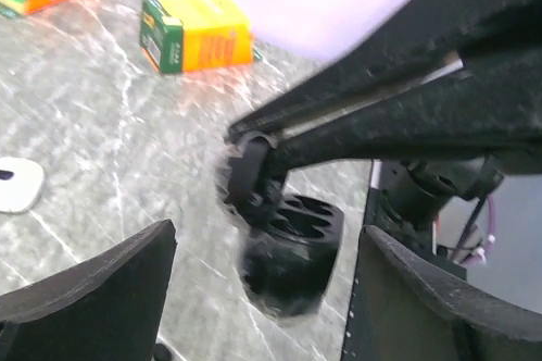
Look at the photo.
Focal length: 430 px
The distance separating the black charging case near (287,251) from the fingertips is 0.050 meters.
